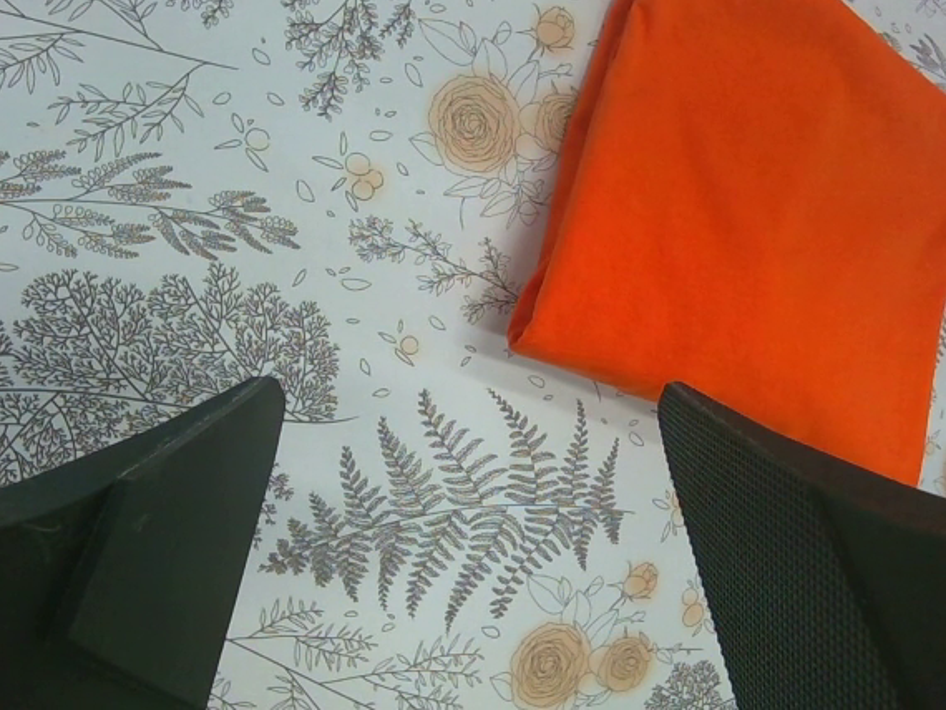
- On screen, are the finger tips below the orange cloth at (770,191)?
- Yes.
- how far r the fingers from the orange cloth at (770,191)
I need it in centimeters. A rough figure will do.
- Roughly 20 centimeters.
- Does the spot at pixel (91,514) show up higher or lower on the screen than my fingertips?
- Lower.
